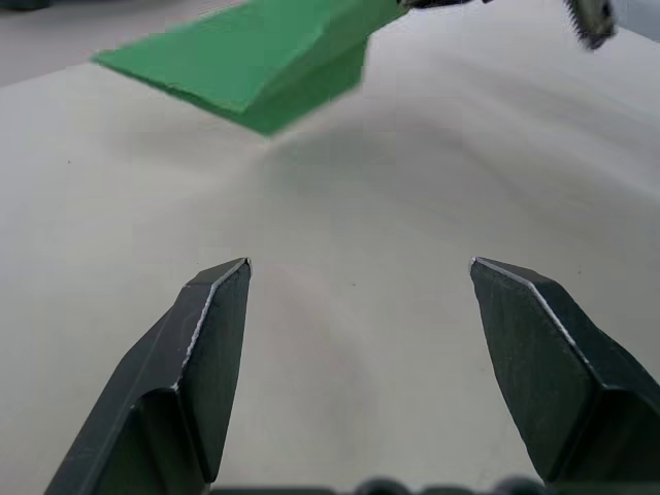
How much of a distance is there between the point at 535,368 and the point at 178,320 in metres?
0.061

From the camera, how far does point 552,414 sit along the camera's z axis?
0.066 metres

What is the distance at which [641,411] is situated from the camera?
5.5cm

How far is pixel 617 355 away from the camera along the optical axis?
2.39 inches

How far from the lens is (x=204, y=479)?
0.067m

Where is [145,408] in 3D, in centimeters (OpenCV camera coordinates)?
(-2.5, 2.2, 5.5)

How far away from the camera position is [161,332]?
6.4 centimetres

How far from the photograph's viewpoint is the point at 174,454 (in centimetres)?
6.0

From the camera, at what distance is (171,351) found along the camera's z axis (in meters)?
0.061

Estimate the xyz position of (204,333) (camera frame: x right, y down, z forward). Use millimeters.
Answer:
(-20, 14, 65)

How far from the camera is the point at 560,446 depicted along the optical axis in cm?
6.4

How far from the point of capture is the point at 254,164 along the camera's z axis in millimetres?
240

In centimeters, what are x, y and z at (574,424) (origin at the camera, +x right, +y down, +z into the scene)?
(3.7, 2.7, 6.1)

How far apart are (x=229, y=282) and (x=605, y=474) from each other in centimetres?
7.0

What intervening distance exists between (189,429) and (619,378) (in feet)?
0.205
